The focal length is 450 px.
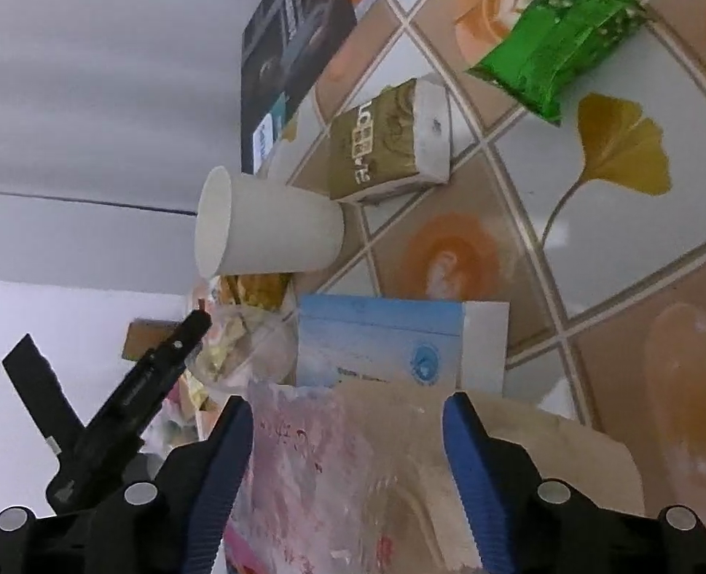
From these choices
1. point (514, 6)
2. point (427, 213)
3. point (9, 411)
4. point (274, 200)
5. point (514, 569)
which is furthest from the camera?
point (9, 411)

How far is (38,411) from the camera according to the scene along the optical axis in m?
0.214

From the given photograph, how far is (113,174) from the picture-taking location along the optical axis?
1105 millimetres

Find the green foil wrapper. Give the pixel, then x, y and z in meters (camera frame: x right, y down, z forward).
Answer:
(554, 30), at (0.077, -0.097, 0.137)

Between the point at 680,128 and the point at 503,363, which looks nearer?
the point at 680,128

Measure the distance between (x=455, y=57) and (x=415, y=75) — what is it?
28 mm

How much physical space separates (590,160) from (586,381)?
0.264 ft

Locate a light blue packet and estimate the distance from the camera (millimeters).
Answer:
[379,340], 193 millimeters

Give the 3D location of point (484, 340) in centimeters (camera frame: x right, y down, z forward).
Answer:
(5.0, 2.0, 16.5)

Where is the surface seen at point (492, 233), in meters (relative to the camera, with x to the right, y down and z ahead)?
(0.060, -0.023, 0.185)

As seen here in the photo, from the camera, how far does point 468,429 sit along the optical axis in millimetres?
96

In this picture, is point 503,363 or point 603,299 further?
point 503,363

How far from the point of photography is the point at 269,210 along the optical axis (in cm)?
25.3

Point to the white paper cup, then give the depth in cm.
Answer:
[270,223], 25.6 cm

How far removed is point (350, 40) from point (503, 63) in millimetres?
154

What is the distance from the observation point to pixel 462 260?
200mm

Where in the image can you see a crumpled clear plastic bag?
[336, 511]

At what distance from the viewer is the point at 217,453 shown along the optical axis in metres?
0.091

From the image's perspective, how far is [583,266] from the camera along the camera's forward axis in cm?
14.7

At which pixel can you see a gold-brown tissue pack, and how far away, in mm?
(387, 143), 210 mm

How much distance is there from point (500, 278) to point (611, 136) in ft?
0.244

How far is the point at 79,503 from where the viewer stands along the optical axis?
0.641 feet
